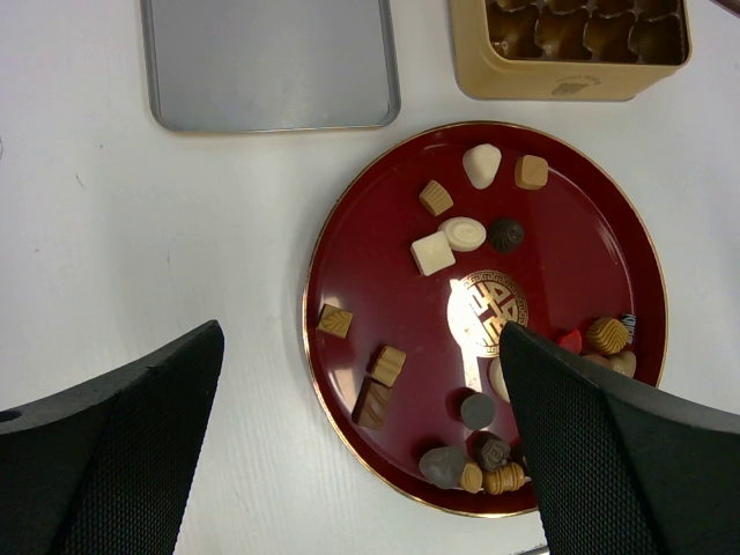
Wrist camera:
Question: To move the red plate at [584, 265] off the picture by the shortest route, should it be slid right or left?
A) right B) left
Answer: A) right

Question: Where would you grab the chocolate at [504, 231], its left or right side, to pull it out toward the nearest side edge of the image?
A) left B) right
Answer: B) right

